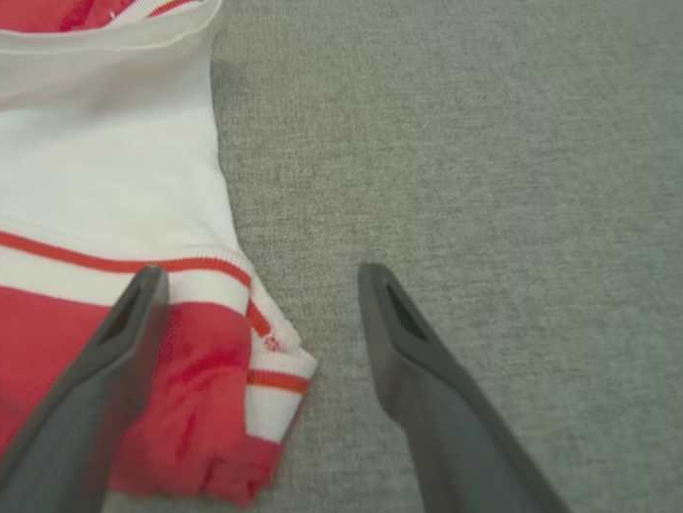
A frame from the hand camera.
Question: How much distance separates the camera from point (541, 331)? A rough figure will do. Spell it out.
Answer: One hundred twenty-three millimetres

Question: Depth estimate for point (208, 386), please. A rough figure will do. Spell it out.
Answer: Ninety-nine millimetres

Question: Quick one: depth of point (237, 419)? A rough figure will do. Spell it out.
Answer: Ninety-seven millimetres

